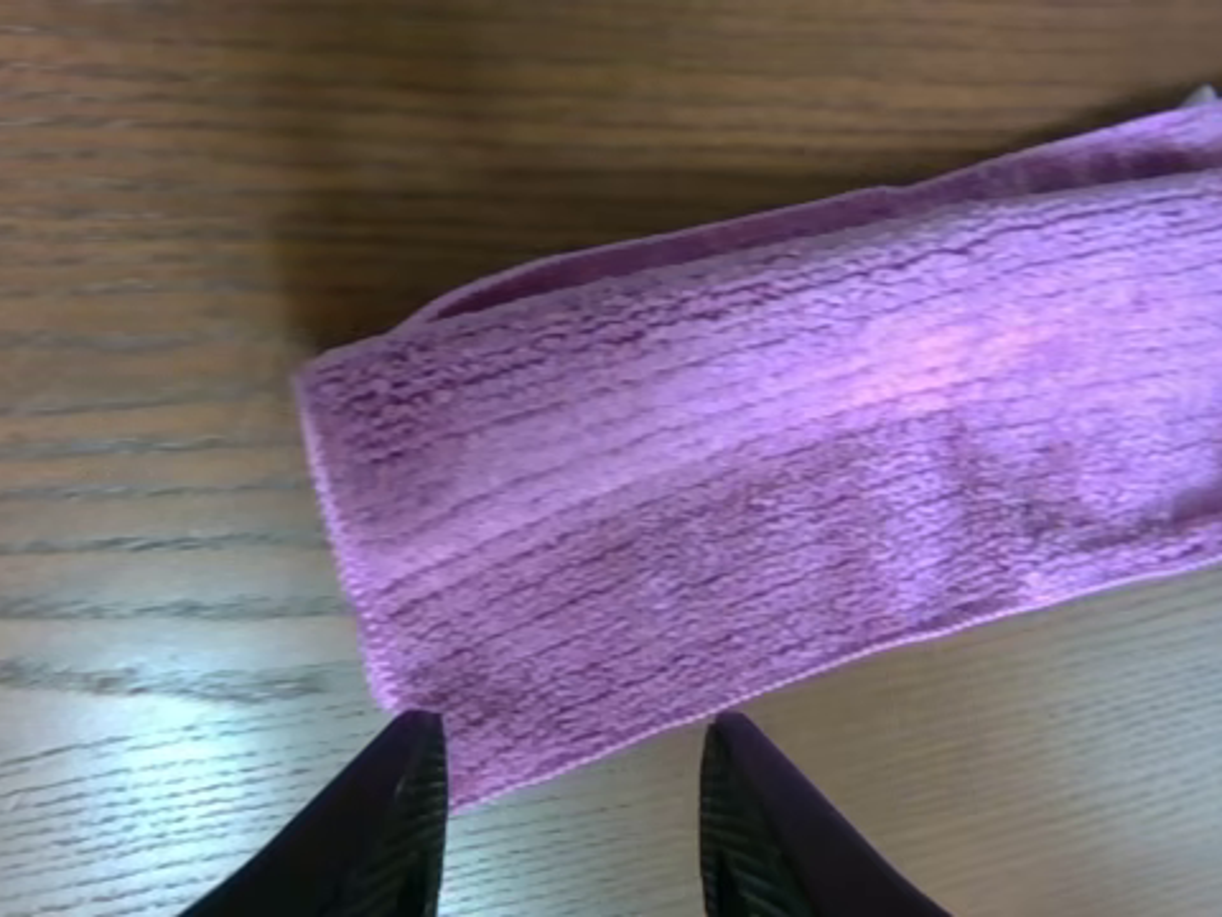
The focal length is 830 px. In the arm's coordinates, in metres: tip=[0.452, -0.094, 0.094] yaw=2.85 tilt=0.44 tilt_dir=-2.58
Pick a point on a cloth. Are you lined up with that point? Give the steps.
Cloth: pixel (749, 447)
Going straight down, the gripper lands at: (441, 562)
Offset right in the picture ≈ 0.071 m
Offset up in the picture ≈ 0.024 m
Picture right, in the arm's axes = (cos(yaw), sin(yaw)) = (cos(2.85), sin(2.85)) = (-0.958, 0.287)
Picture up, in the arm's axes = (-sin(yaw), cos(yaw)) = (-0.287, -0.958)
Move = offset right · picture right + offset up · picture up = 0.071 · (-0.958, 0.287) + 0.024 · (-0.287, -0.958) = (-0.075, -0.003) m
New position = tip + move = (0.452, -0.094) + (-0.075, -0.003) = (0.377, -0.097) m
Length of the move = √((-0.075)² + (-0.003)²) = 0.075 m
Lined up (within 0.02 m)? 0.075 ≥ 0.02, so no
